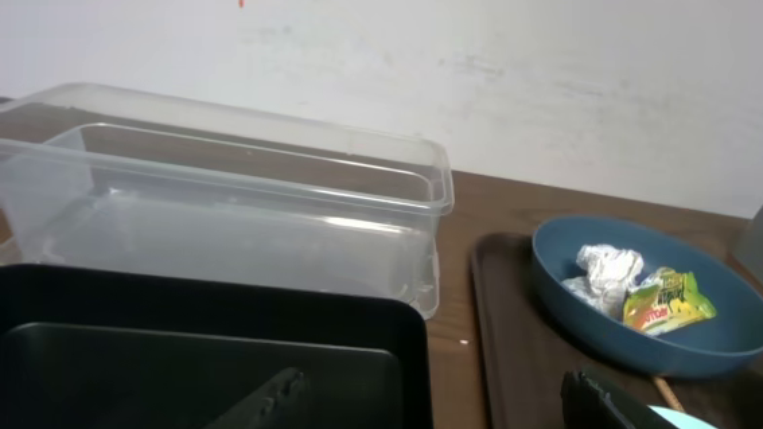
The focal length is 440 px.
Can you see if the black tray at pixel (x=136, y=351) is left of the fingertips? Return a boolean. True
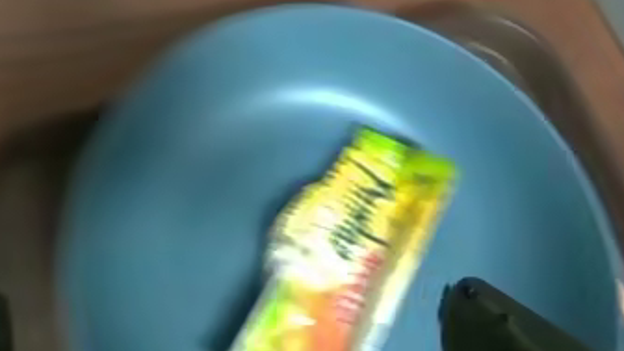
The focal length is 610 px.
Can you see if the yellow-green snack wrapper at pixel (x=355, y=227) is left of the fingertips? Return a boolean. False
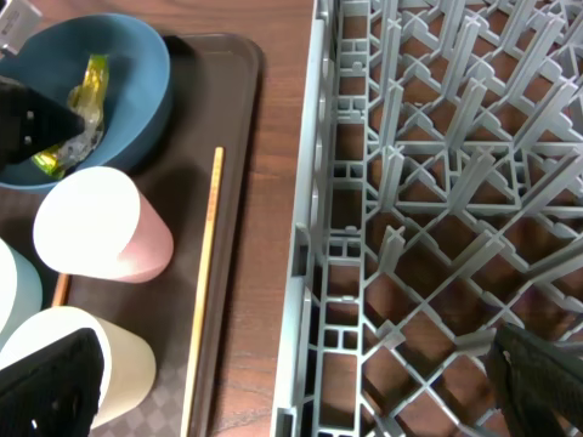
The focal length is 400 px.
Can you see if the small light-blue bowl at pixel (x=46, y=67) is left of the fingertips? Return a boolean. True
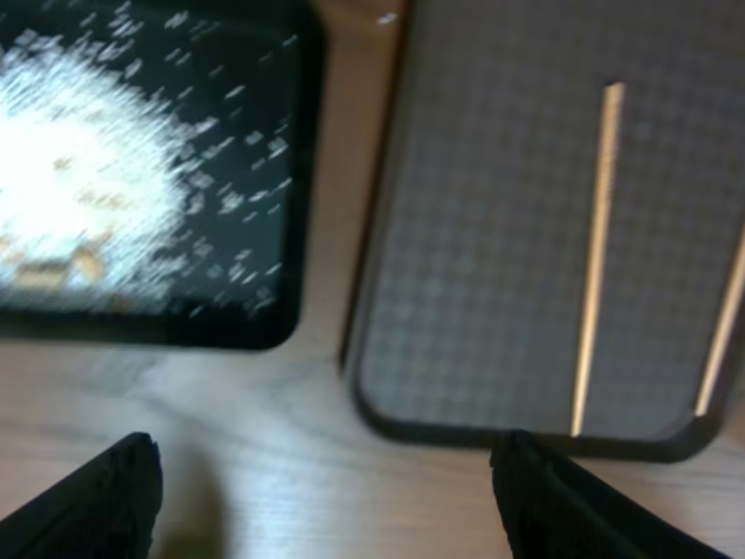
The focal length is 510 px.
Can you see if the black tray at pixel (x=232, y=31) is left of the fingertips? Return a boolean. True
